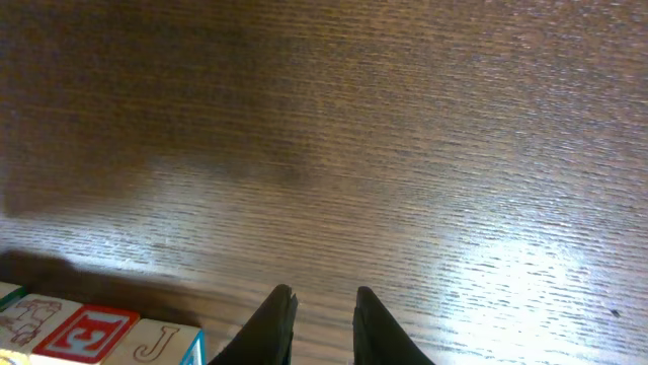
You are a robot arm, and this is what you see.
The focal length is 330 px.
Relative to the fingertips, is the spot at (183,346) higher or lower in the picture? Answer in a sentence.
The spot at (183,346) is lower in the picture.
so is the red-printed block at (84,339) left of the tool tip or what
Yep.
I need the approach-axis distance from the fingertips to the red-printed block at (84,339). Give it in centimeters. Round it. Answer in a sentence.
The along-axis distance from the fingertips to the red-printed block at (84,339) works out to 3 cm.
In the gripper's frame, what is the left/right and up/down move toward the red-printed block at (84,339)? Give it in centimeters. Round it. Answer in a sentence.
The sideways and vertical offset from the gripper's axis to the red-printed block at (84,339) is 10 cm to the left and 5 cm down.
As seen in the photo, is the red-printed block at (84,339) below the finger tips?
Yep.
